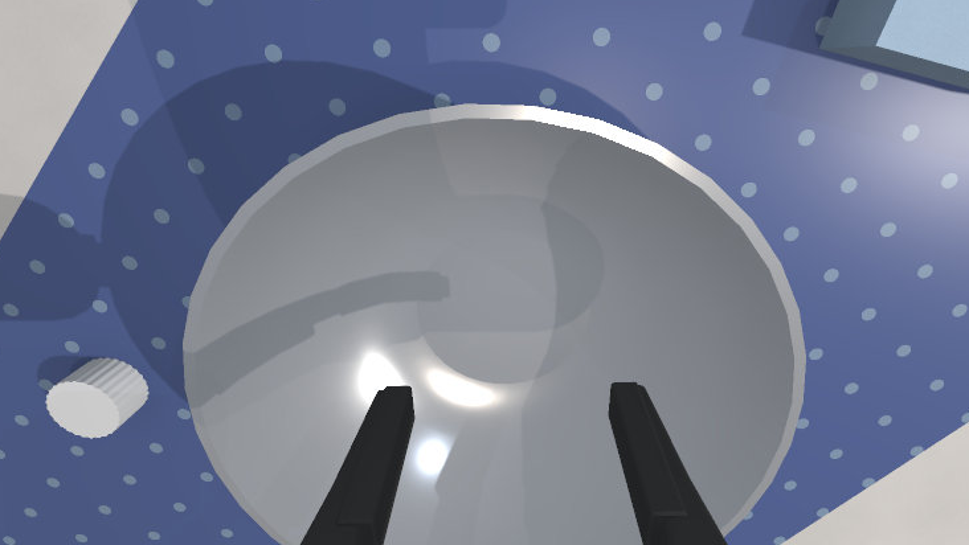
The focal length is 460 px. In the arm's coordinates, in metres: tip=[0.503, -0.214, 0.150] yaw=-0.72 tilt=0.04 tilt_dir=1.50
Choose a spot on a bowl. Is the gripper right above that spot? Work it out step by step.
Bowl: pixel (491, 328)
Where the gripper would land: (514, 299)
Offset right in the picture ≈ -0.009 m
Offset up in the picture ≈ -0.013 m
Picture right, in the arm's axes = (cos(yaw), sin(yaw)) = (cos(-0.72), sin(-0.72)) = (0.752, -0.659)
Picture up, in the arm's axes = (-sin(yaw), cos(yaw)) = (0.659, 0.752)
Move = offset right · picture right + offset up · picture up = -0.009 · (0.752, -0.659) + (-0.013) · (0.659, 0.752) = (-0.015, -0.004) m
Goal = tip + move = (0.503, -0.214) + (-0.015, -0.004) = (0.488, -0.218) m
Length of the move = √((-0.015)² + (-0.004)²) = 0.016 m
Lined up (within 0.02 m)? 0.016 < 0.02, so yes
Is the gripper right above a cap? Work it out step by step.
Cap: pixel (97, 397)
Where the gripper would land: (514, 299)
Offset right in the picture ≈ -0.163 m
Offset up in the picture ≈ -0.038 m
Picture right, in the arm's axes = (cos(yaw), sin(yaw)) = (cos(-0.72), sin(-0.72)) = (0.752, -0.659)
Picture up, in the arm's axes = (-sin(yaw), cos(yaw)) = (0.659, 0.752)
Move = offset right · picture right + offset up · picture up = -0.163 · (0.752, -0.659) + (-0.038) · (0.659, 0.752) = (-0.148, 0.079) m
Goal = tip + move = (0.503, -0.214) + (-0.148, 0.079) = (0.355, -0.135) m
Length of the move = √((-0.148)² + 0.079²) = 0.168 m
Lined up (within 0.02 m)? 0.168 ≥ 0.02, so no
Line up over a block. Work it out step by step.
Block: pixel (967, 12)
Where the gripper would land: (514, 299)
Offset right in the picture ≈ 0.123 m
Offset up in the picture ≈ 0.100 m
Picture right, in the arm's axes = (cos(yaw), sin(yaw)) = (cos(-0.72), sin(-0.72)) = (0.752, -0.659)
Picture up, in the arm's axes = (-sin(yaw), cos(yaw)) = (0.659, 0.752)
Move = offset right · picture right + offset up · picture up = 0.123 · (0.752, -0.659) + 0.100 · (0.659, 0.752) = (0.158, -0.006) m
Goal = tip + move = (0.503, -0.214) + (0.158, -0.006) = (0.661, -0.220) m
Length of the move = √(0.158² + (-0.006)²) = 0.158 m
Already lined up (within 0.02 m)? 0.158 ≥ 0.02, so no
